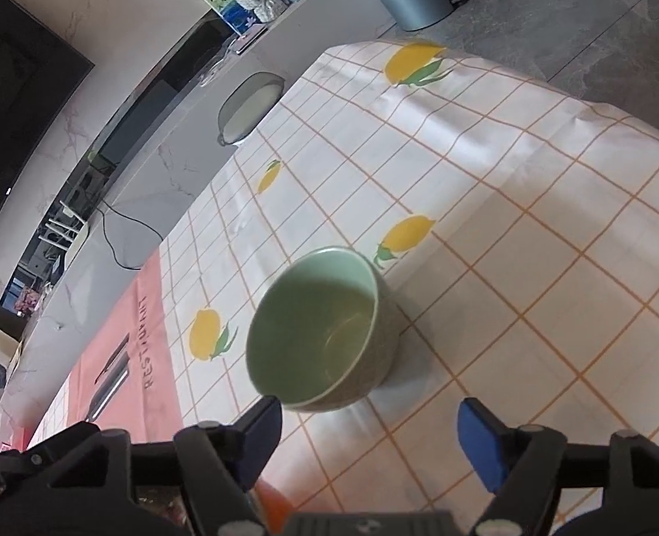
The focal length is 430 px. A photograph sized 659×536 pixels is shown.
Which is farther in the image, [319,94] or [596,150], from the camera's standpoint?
[319,94]

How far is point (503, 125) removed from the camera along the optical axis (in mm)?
278

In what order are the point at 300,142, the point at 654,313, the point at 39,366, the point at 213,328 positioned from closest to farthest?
the point at 654,313, the point at 213,328, the point at 300,142, the point at 39,366

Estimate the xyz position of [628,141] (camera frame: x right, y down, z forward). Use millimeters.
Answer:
(175, -79, 209)

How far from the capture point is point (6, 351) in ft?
5.375

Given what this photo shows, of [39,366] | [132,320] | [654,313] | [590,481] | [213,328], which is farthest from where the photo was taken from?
[39,366]

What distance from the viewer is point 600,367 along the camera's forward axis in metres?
0.167

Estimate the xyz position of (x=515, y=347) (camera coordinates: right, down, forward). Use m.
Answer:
(0.091, 0.039, 0.201)

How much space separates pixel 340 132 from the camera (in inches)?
16.23

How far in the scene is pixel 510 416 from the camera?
18.5cm

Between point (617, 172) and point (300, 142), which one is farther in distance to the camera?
point (300, 142)

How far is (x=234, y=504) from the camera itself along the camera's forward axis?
0.206 ft

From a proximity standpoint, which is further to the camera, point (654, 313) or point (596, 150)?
point (596, 150)

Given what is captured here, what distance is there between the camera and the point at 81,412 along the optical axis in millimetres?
515

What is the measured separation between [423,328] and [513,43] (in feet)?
3.376

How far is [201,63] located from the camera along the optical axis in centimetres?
153.3

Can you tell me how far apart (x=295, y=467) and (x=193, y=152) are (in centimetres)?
135.9

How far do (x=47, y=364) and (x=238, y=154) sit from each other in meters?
1.628

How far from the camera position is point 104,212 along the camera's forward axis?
1.418 metres

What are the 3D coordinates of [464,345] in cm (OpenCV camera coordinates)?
(7.1, 4.0, 22.0)

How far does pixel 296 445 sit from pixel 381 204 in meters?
0.180

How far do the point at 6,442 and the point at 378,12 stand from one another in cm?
247.0

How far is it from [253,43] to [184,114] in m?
0.326
